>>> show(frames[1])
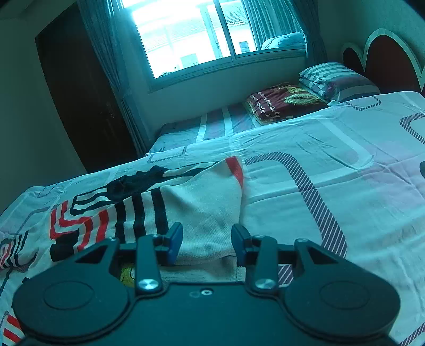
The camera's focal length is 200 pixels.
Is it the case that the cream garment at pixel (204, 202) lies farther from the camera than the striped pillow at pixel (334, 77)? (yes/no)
no

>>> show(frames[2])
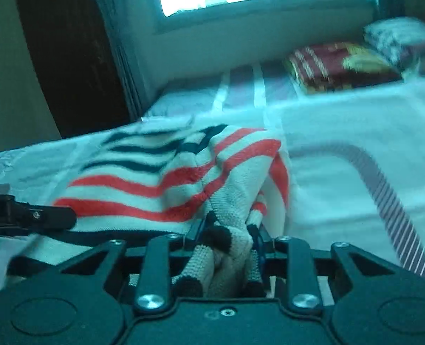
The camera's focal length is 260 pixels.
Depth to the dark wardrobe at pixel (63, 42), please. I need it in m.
roughly 1.69 meters

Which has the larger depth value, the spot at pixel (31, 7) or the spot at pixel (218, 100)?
the spot at pixel (31, 7)

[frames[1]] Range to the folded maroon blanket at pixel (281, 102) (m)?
roughly 1.19 meters

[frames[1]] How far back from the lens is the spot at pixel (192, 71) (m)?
roughly 1.69 meters

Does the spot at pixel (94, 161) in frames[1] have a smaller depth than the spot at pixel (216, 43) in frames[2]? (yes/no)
no

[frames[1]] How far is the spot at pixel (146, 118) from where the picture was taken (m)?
roughly 1.89 meters

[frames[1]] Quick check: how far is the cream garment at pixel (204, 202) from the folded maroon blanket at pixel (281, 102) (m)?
roughly 1.16 meters

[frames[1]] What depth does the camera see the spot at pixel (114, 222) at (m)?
roughly 0.31 meters

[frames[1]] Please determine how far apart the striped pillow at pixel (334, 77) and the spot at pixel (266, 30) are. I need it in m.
roughly 1.77 meters

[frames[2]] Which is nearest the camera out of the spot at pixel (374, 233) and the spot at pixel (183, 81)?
the spot at pixel (374, 233)

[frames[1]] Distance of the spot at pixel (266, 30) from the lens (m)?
roughly 2.14 meters

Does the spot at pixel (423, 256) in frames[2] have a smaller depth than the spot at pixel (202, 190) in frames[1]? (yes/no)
yes

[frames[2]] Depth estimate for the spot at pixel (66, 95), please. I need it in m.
roughly 1.98 meters

